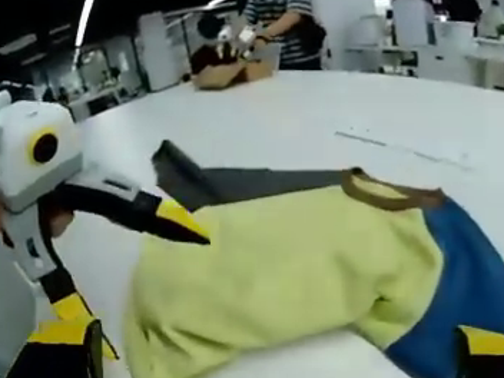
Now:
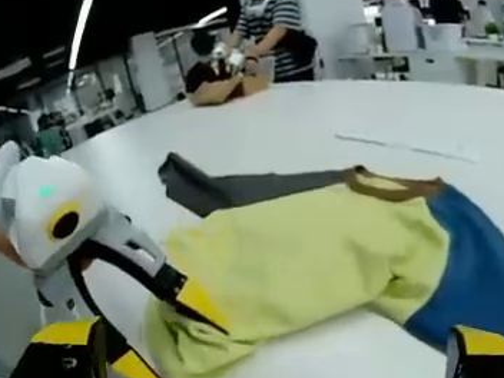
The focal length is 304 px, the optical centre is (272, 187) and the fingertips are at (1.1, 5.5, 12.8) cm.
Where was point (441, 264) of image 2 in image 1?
[432, 286]
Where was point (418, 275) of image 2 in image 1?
[406, 297]
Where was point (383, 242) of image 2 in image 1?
[373, 257]
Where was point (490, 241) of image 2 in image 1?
[485, 264]
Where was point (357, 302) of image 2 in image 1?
[338, 322]
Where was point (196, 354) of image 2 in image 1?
[167, 361]
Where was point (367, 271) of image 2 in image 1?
[353, 288]
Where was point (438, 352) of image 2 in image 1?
out of view
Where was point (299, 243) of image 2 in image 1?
[287, 249]
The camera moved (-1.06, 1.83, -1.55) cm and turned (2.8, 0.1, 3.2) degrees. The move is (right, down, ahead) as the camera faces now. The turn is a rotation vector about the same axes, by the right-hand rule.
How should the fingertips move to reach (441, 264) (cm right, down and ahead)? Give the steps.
Match in image 1: (432, 286)
Lens distortion: too large to triangulate
Depth: about 22.8 cm
Right of the camera: about 14.7 cm
Down from the camera: about 6.6 cm
Offset = (right, down, depth) - fingertips = (14.7, 6.6, 22.8) - (1.1, 5.5, 12.8) = (13.6, 1.1, 10.0) cm
If I closed now, would that point be between the fingertips? no
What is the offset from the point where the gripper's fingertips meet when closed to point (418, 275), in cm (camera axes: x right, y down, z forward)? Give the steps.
Match in image 1: (406, 297)
Lens distortion: significant, but it mostly cancels in the depth
Without the rotation = (406, 297) rotated by (-2.8, -0.1, -3.2) degrees = (414, 306)
Shift in y = 306 - 275 = 31 px
Pixels from centre = 306 - 187 = 119 px
Depth = (focal length * move down - pixels from centre * move ahead) / shift = (304 * 1.83 - 119 * (-1.55)) / 31 = (556.32 - (-184.45)) / 31 = 740.77 / 31 = 23.9 cm
Right of the camera: about 13.0 cm
Down from the camera: about 7.8 cm
Offset = (right, down, depth) - fingertips = (13.0, 7.8, 23.9) - (1.1, 5.5, 12.8) = (11.9, 2.3, 11.1) cm
If I closed now, would that point be between the fingertips? no
